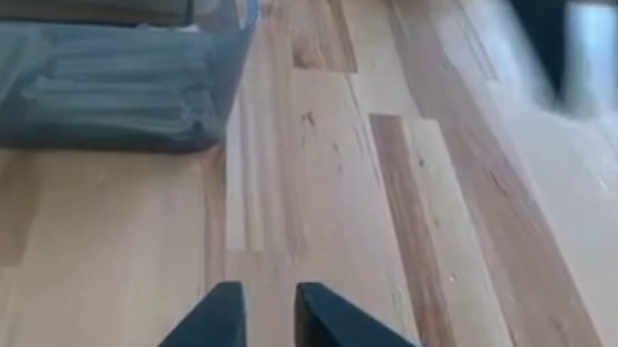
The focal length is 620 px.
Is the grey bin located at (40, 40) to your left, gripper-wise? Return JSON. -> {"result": true}
